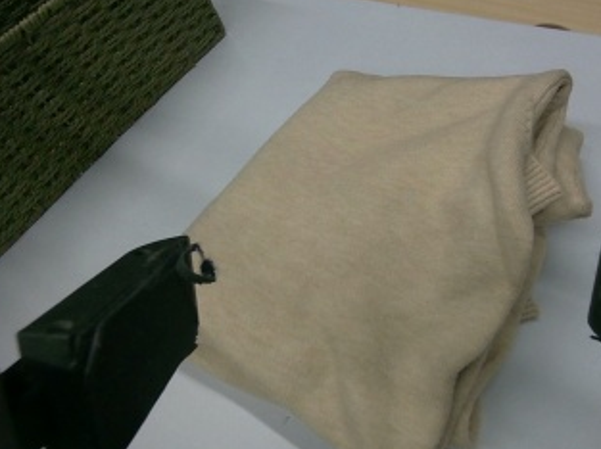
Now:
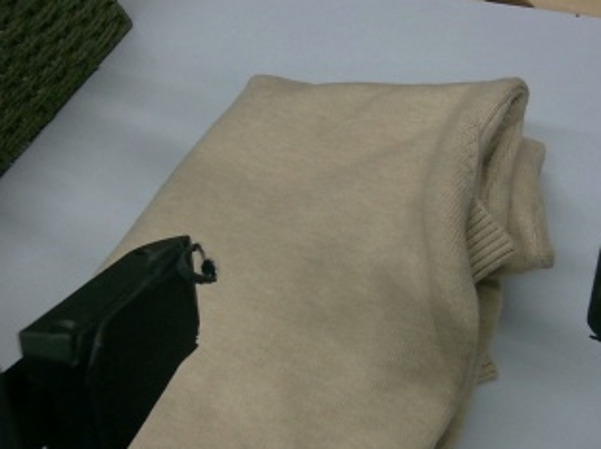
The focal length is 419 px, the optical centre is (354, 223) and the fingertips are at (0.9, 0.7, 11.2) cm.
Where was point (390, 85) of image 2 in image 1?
[456, 77]
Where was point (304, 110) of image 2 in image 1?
[383, 94]
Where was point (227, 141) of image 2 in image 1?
[318, 114]
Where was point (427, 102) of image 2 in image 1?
[487, 89]
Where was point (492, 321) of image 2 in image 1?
[537, 262]
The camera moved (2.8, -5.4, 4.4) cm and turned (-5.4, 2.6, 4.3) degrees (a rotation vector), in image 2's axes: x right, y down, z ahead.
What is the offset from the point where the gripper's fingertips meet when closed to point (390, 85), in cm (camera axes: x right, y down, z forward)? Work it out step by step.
Match in image 1: (456, 77)
Lens distortion: small
Corrected for the turn = (456, 77) rotated by (5.4, -2.6, -4.3) degrees = (427, 26)
Disparity in y = 26 - 85 = -59 px
Pixels from centre = 26 - 223 = -197 px
Depth = (focal length × move down - pixels from centre × move ahead) / disparity = (419 × (-5.4) - (-197) × 4.4) / (-59) = (-2262.6 - (-866.8)) / (-59) = -1395.8 / (-59) = 23.7 cm
Right of the camera = (x - centre x) × depth / focal length = (390 - 354) × 23.7 / 419 = 2.0 cm
Down from the camera = (y - centre y) × depth / focal length = (85 - 223) × 23.7 / 419 = -7.8 cm
From the fingertips = (right, down, depth) - fingertips = (2.0, -7.8, 23.7) - (0.9, 0.7, 11.2) = (1.1, -8.5, 12.5) cm
Between the fingers? no
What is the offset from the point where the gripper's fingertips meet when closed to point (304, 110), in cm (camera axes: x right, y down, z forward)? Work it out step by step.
Match in image 1: (383, 94)
Lens distortion: small
Corrected for the turn = (383, 94) rotated by (5.4, -2.6, -4.3) degrees = (353, 48)
Disparity in y = 48 - 110 = -62 px
Pixels from centre = 48 - 223 = -175 px
Depth = (focal length × move down - pixels from centre × move ahead) / disparity = (419 × (-5.4) - (-175) × 4.4) / (-62) = (-2262.6 - (-770)) / (-62) = -1492.6 / (-62) = 24.1 cm
Right of the camera = (x - centre x) × depth / focal length = (304 - 354) × 24.1 / 419 = -2.9 cm
Down from the camera = (y - centre y) × depth / focal length = (110 - 223) × 24.1 / 419 = -6.5 cm
From the fingertips = (right, down, depth) - fingertips = (-2.9, -6.5, 24.1) - (0.9, 0.7, 11.2) = (-3.8, -7.2, 12.9) cm
Between the fingers? no
